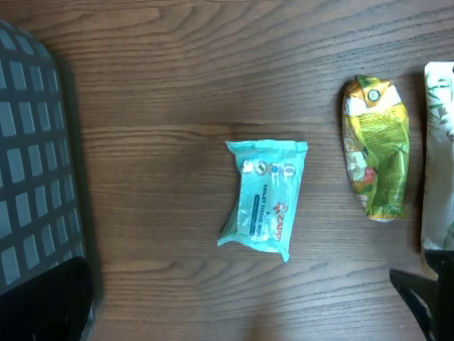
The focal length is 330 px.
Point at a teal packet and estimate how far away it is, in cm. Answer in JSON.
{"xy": [270, 159], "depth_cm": 34.1}
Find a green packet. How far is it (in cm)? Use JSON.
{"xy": [374, 114], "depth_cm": 29.2}
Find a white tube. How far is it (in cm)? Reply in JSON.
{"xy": [453, 78], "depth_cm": 29.3}
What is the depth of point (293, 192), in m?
0.344
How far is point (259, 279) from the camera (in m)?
0.388
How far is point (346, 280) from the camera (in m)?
0.378
